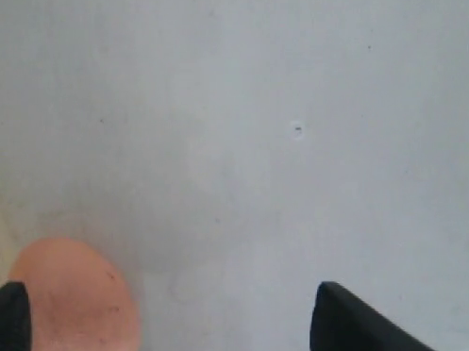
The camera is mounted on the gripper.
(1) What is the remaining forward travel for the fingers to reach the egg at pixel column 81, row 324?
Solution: Approx. 0.6 inches.
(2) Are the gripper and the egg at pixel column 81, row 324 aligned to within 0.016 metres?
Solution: no
